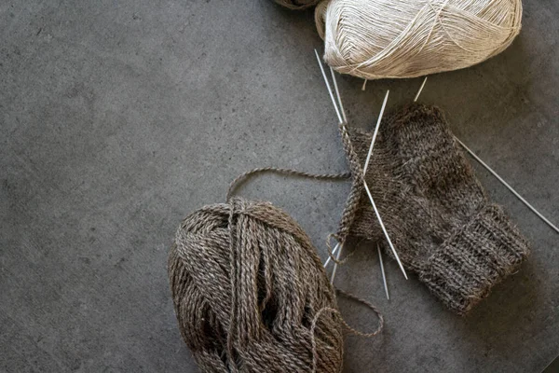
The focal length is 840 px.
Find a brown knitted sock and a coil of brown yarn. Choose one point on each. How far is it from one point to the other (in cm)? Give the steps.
Brown knitted sock: pixel (430, 207), depth: about 70.0 cm
Coil of brown yarn: pixel (252, 293), depth: about 62.6 cm
Difference in the image plane: about 15.9 cm
Depth difference = 70.0 - 62.6 = 7.4 cm
Straight-line distance = sqrt(difference in the image plane^2 + depth difference^2) = sqrt(15.9^2 + 7.4^2) = 17.5 cm
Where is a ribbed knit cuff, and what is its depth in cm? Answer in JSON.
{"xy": [474, 259], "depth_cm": 68.3}
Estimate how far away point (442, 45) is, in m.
0.653
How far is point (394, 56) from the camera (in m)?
0.657
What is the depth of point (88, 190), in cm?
70.4
